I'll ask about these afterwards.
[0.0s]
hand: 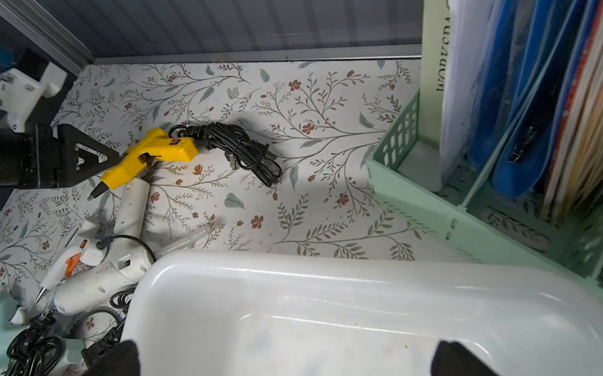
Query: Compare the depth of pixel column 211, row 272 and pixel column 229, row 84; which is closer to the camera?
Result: pixel column 211, row 272
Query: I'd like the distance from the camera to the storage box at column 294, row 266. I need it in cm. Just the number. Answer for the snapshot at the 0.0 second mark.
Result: 22.0
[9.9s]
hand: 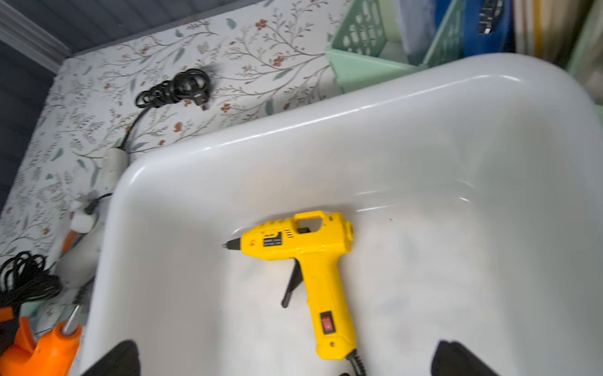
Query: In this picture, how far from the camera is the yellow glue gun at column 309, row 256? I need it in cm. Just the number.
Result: 27.0
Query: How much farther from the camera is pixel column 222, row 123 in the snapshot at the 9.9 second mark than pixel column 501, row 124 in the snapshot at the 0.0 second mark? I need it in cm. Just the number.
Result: 16.5
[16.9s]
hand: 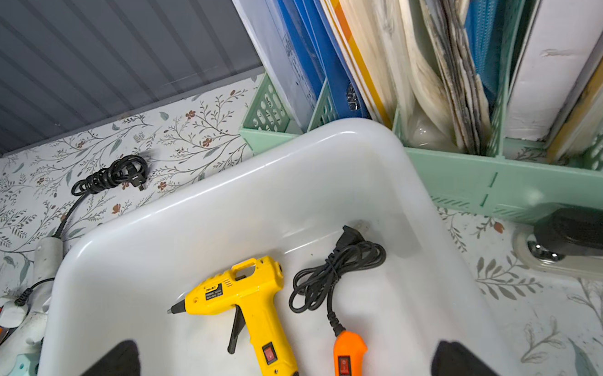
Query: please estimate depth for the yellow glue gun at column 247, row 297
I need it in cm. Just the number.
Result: 30.9
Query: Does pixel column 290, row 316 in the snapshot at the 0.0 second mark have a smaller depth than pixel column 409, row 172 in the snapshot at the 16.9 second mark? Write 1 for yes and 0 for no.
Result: 0
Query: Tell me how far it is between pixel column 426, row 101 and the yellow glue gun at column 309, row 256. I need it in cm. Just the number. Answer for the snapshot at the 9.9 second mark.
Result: 15.2
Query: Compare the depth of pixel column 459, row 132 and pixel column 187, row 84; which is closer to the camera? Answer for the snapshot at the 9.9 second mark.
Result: pixel column 459, row 132
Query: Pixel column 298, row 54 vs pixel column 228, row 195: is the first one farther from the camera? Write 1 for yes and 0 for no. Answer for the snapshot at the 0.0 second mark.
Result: 1
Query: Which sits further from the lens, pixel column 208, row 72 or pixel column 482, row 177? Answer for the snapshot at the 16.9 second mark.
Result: pixel column 208, row 72
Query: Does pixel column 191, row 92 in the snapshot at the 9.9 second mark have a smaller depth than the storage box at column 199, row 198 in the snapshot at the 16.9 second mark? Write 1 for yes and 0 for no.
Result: 0
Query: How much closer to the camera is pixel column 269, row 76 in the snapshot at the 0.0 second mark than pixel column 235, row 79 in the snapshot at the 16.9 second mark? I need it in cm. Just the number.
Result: 8.2
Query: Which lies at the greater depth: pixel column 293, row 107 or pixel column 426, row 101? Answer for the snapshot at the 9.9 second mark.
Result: pixel column 293, row 107
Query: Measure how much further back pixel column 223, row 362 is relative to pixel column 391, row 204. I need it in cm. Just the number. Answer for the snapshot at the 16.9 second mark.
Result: 7.6
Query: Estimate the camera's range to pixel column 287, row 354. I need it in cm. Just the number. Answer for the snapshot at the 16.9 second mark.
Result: 28.2
